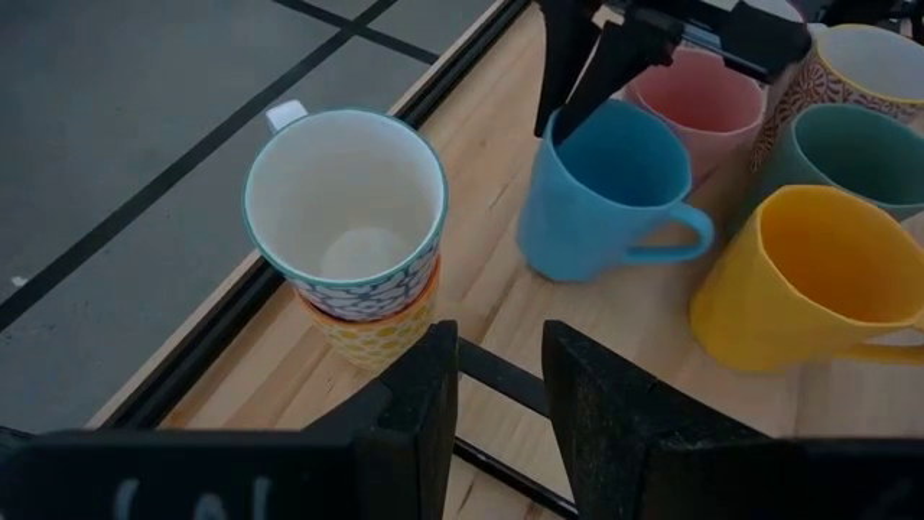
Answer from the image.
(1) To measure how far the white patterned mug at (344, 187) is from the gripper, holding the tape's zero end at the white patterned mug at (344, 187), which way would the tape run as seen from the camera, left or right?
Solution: right
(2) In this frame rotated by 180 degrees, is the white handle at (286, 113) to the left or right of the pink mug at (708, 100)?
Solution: right
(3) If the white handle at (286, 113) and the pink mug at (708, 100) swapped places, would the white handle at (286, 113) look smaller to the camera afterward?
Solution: yes
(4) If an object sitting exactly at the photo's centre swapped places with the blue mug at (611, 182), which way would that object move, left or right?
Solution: right
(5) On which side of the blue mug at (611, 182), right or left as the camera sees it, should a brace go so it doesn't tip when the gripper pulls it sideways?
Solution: left
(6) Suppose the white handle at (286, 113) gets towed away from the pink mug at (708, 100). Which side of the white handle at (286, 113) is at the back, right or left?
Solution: right
